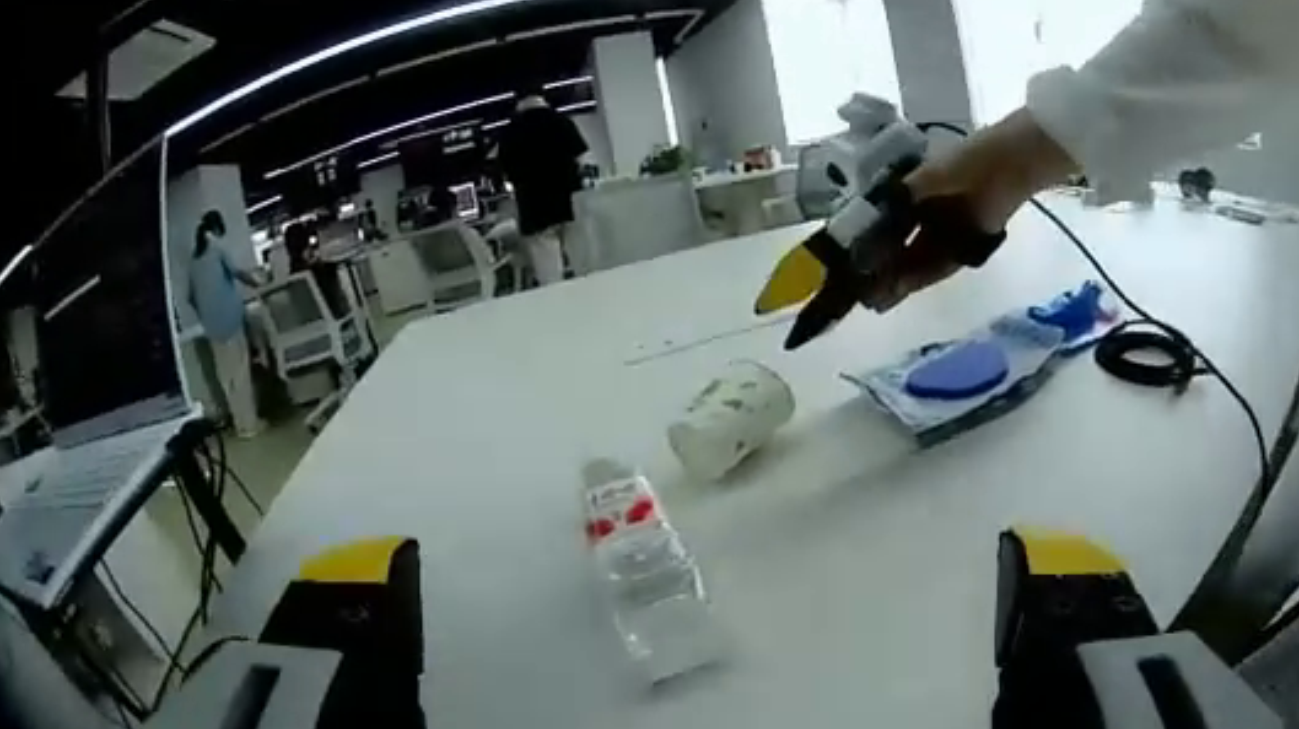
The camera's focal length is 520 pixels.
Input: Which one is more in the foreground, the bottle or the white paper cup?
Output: Looks like the bottle.
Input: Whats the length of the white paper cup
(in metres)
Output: That's around 0.099 m.
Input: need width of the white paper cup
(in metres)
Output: The white paper cup: about 0.060 m.
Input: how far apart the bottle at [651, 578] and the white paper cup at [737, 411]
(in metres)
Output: Somewhere around 0.160 m.
